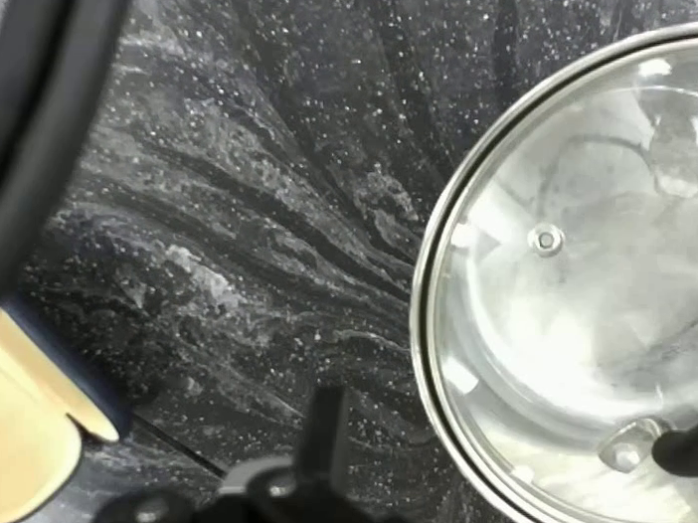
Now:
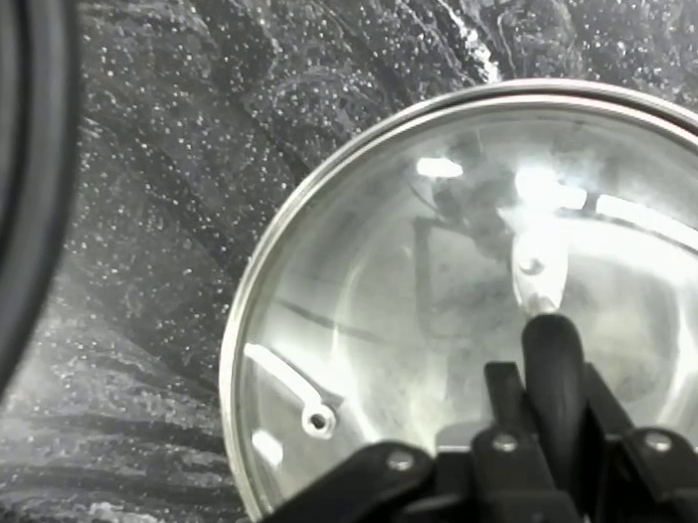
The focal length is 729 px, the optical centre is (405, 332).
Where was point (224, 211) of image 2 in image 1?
[417, 16]
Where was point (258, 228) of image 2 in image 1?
[443, 44]
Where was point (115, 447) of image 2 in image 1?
[216, 201]
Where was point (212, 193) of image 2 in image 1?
out of view
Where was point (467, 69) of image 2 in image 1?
out of view
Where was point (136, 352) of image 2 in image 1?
[274, 119]
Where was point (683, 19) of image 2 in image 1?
out of view
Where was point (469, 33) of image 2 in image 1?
out of view
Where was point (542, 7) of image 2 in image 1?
out of view
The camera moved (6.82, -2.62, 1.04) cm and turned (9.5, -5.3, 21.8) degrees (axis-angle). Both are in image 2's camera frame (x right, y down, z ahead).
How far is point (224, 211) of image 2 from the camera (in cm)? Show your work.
In image 1: (417, 16)
Lens distortion: small
With the camera's turn undone = (417, 16) rotated by (-9.5, 5.3, -21.8) degrees = (391, 153)
Parallax in x = 391 - 224 = 167 px
Pixels from centre = 391 - 405 = -14 px
Depth = (focal length × move right - pixels from centre × move ahead) / parallax = (729 × 6.82 - (-14) × 1.04) / 167 = (4971.78 - (-14.56)) / 167 = 4986.34 / 167 = 29.9 cm
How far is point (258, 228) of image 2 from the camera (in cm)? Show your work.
In image 1: (443, 44)
Lens distortion: small
With the camera's turn undone = (443, 44) rotated by (-9.5, 5.3, -21.8) degrees = (423, 167)
Parallax in x = 423 - 258 = 165 px
Pixels from centre = 423 - 405 = 18 px
Depth = (focal length × move right - pixels from centre × move ahead) / parallax = (729 × 6.82 - 18 × 1.04) / 165 = (4971.78 - 18.72) / 165 = 4953.06 / 165 = 30.0 cm
